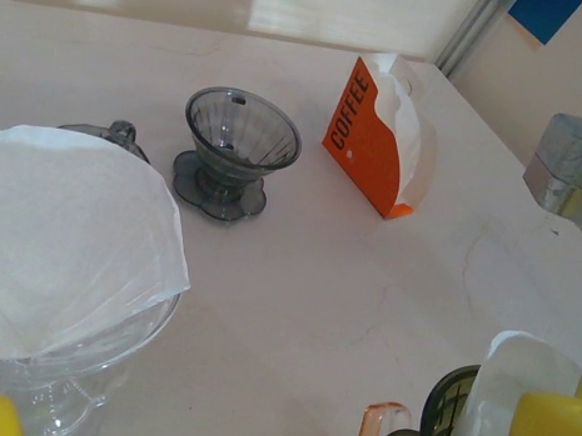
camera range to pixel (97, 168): 203 mm
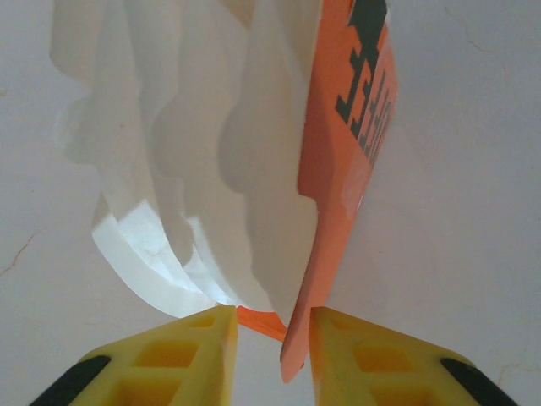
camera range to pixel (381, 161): 169 mm
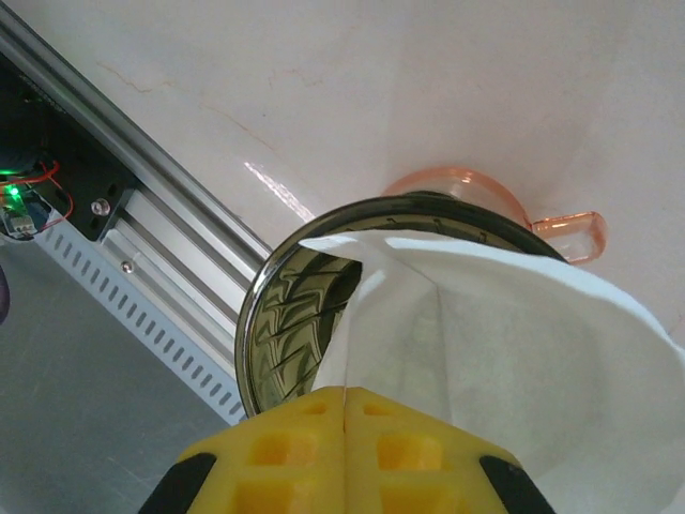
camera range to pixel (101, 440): 410 mm
